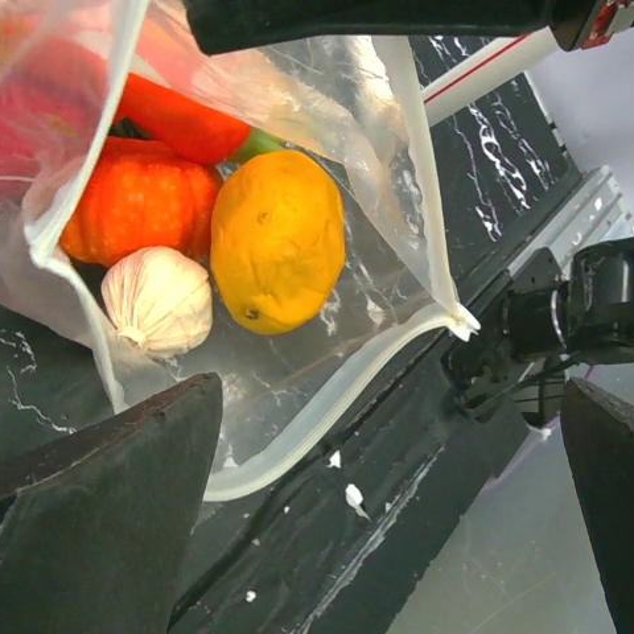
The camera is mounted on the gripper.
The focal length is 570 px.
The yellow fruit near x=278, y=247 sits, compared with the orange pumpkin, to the right in the photo.
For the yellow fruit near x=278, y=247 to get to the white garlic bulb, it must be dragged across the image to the left.
